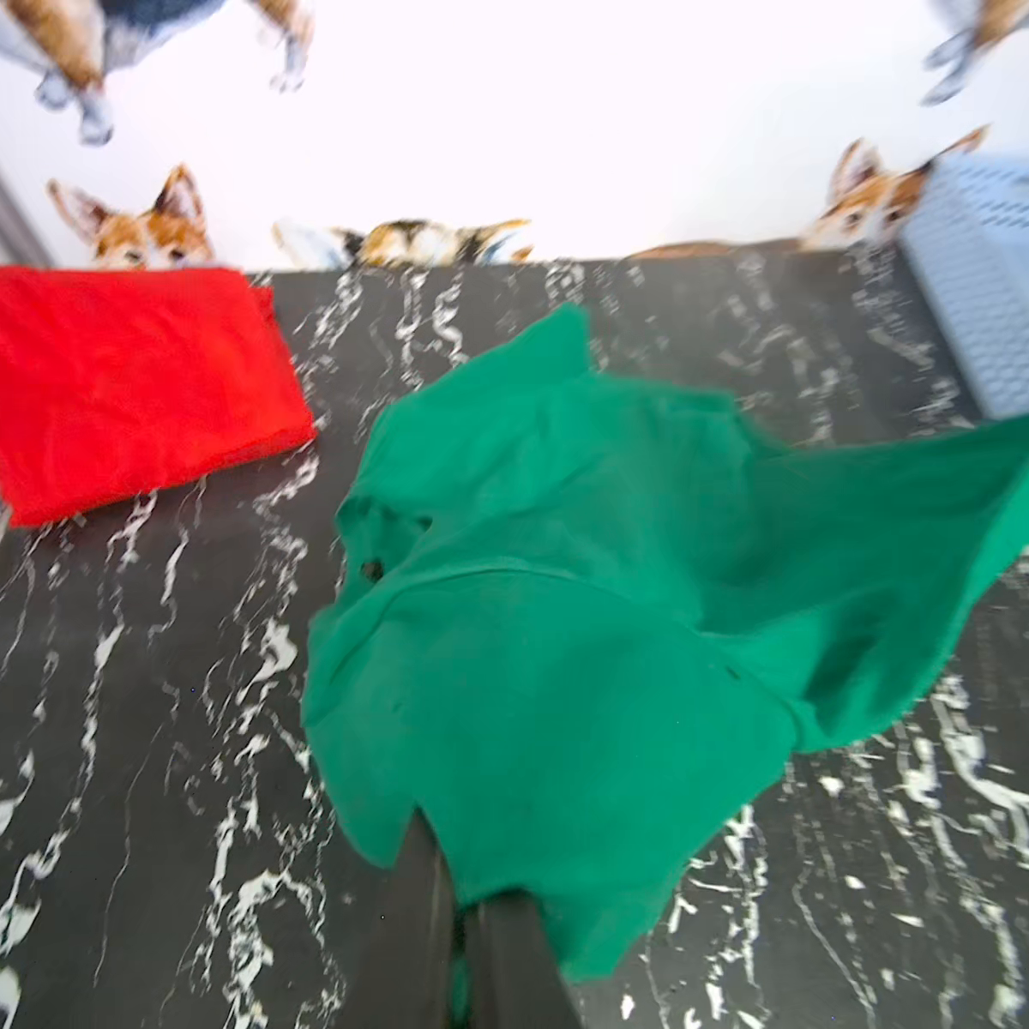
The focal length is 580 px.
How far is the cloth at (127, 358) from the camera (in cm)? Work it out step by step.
Physical span ≈ 18.5 cm
Edge pixels: (102, 271), (164, 486)
Apparent span = √((164 - 102)² + (486 - 271)²) = 224 px
Distance from the camera = focal length · physical span / apparent span = 580 · 18.5 / 224 = 47.9 cm
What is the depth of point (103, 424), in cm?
45.9
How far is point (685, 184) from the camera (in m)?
0.614
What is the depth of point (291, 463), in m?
0.502
